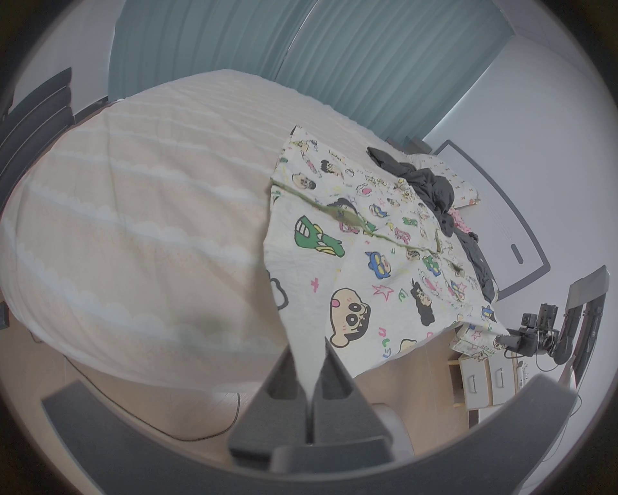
Q: Length of the straight line joining pixel column 318, row 144 and pixel column 193, row 383? Give it in centimeters. Round it. Spell it out.
A: Forty-five centimetres.
Q: depth of pixel column 318, row 144
Give it in centimeters. Round it. Spell it out.
A: Thirty-six centimetres.
Q: Is pixel column 320, row 195 further back in the scene than pixel column 426, row 140? Write 1 for yes and 0 for no.
A: 0
Q: Find the depth of pixel column 193, row 383. Give it in centimeters. Round it. Spell it out.
A: Nine centimetres.
Q: Guess how far pixel column 360, row 117 is from the lens. Give it in centimeters. Round it. Spell it out.
A: One hundred thirty-two centimetres.
Q: How far back from the lens is pixel column 231, row 228? Give it in centimeters. Round it. Spell it out.
A: Fifteen centimetres.
